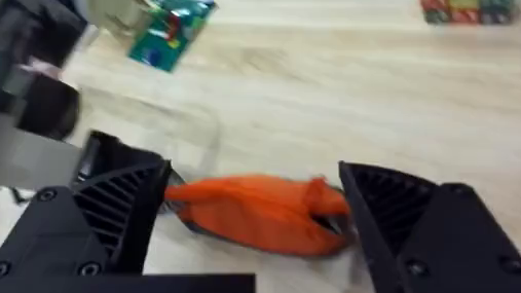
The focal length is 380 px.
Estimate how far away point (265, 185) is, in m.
0.41
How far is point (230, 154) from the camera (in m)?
0.55
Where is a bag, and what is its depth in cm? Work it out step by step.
Pixel: (272, 213)
Edge pixels: (255, 247), (259, 175)
Apparent size = √((259 - 255)² + (247 - 175)²) = 72 px
Physical size ≈ 8.1 cm
Distance = focal length · physical size / apparent size = 380 · 8.1 / 72 = 42.8 cm
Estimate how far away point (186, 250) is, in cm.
51.3
